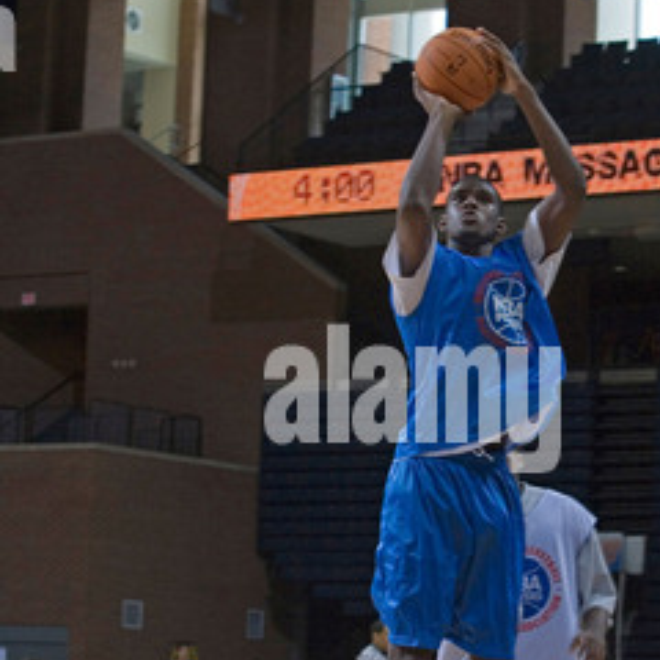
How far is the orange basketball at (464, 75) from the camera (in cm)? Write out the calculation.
Opposite edges: (427, 41), (491, 100)
Physical span ~ 24.6 cm
Span in pixels = sqrt((491 - 427)**2 + (100 - 41)**2) = 87 px
Focal length ~ 2030 px
Distance = focal length * physical span / span in pixels = 2030 * 24.6 / 87 = 574.0 cm
